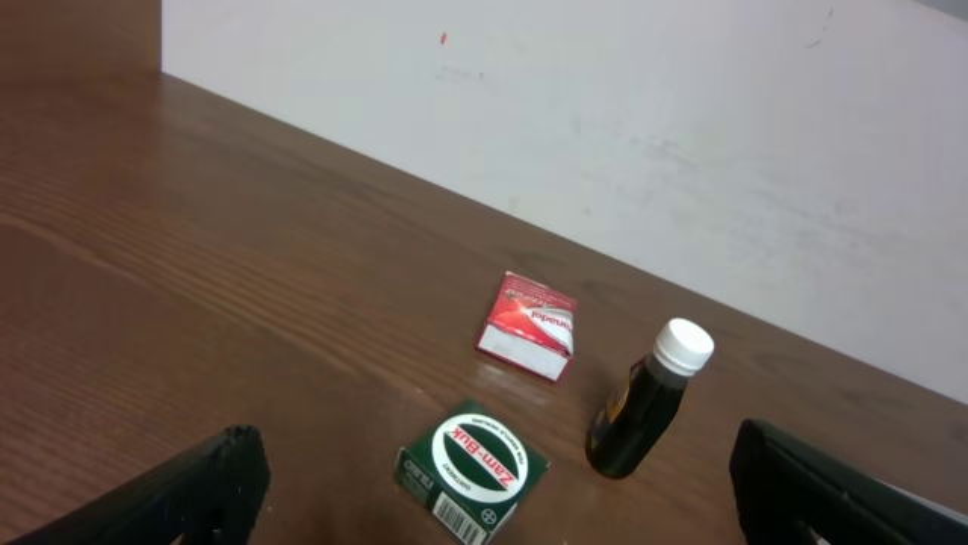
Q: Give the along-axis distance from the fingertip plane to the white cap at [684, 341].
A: 16.2 centimetres.
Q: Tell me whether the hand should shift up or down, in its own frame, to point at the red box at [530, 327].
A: Down.
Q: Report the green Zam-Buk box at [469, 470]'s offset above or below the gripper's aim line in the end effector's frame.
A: Down: 13.3 centimetres.
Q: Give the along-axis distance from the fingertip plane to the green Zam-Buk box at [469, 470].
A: 11.5 centimetres.
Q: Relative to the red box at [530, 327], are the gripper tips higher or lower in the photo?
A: Lower.
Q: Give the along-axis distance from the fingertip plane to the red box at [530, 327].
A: 24.6 centimetres.
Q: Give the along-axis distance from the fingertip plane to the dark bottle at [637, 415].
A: 15.9 centimetres.
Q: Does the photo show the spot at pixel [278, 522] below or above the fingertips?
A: Below.
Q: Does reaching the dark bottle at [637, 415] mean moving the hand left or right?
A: Right.
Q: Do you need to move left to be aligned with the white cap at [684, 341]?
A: No.
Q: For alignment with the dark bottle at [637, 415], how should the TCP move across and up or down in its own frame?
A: Right: 9.1 centimetres, down: 13.6 centimetres.
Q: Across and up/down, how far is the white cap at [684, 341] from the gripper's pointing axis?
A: Right: 11.1 centimetres, down: 8.4 centimetres.
